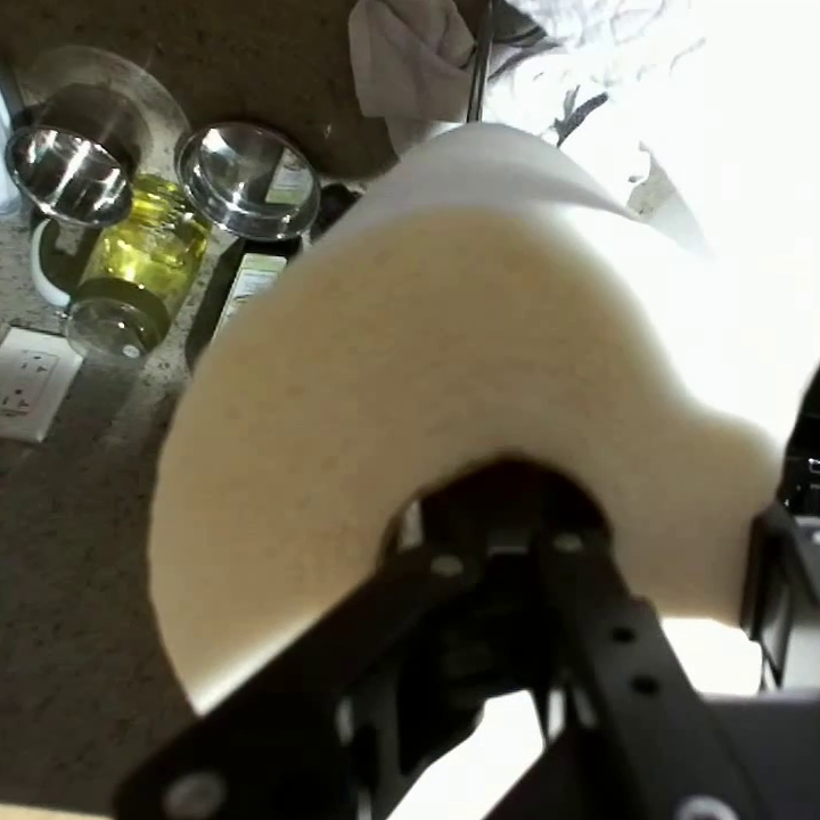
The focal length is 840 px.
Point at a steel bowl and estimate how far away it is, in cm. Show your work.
Pixel: (244, 172)
Edges: (179, 181), (318, 181)
Size in the image = 318 − 179 = 139 px
True size ≈ 12.8 cm
Depth = focal length × true size ÷ size in the image = 840 × 12.8 ÷ 139 = 77.4 cm
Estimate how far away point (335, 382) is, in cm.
12.7
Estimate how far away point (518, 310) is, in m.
0.125
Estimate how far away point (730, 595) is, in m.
0.147
